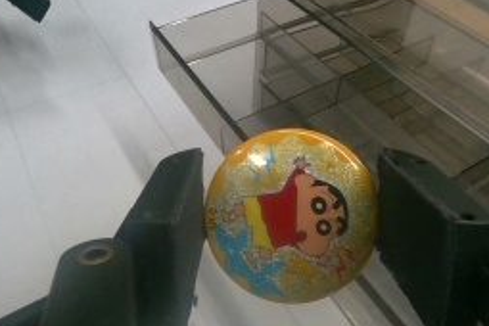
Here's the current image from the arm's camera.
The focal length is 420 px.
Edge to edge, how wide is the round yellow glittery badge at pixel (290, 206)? About 4 cm.
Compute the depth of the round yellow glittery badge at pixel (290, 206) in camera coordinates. About 9 cm.
